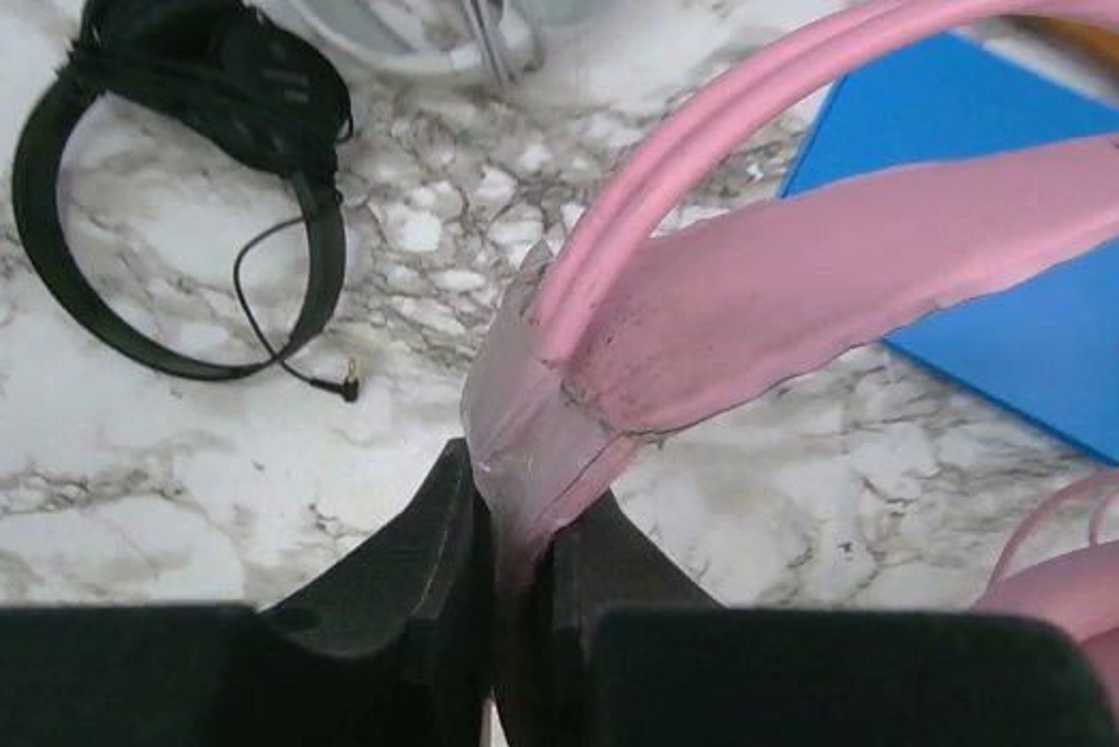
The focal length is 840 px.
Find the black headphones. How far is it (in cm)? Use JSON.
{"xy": [170, 41], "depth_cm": 35.7}
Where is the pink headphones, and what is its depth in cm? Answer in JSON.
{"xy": [632, 337], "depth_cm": 12.3}
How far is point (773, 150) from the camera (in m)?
0.428
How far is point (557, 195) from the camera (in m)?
0.423
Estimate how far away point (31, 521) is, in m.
0.408
